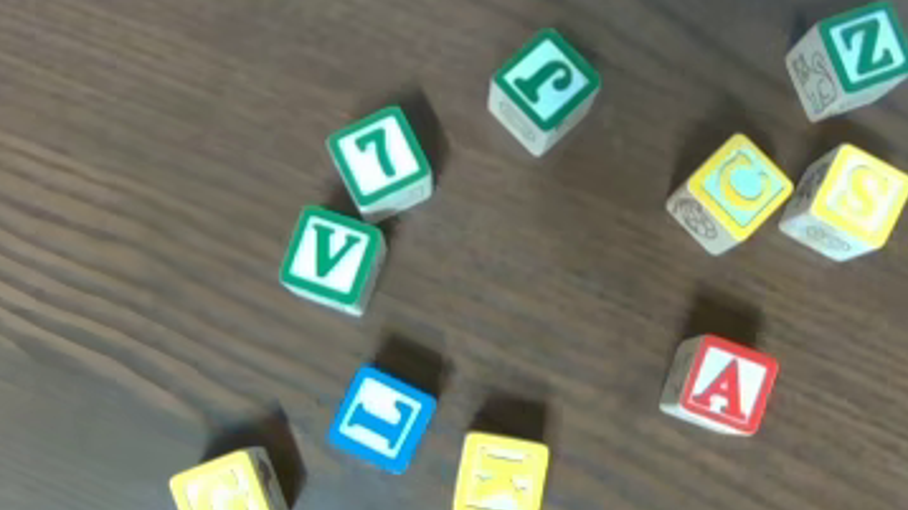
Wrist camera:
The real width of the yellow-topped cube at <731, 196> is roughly 4 centimeters.
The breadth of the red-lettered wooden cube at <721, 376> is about 4 centimeters.
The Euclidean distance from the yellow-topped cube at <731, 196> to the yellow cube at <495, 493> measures 14 centimeters.
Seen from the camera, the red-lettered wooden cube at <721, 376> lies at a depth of 30 centimeters.
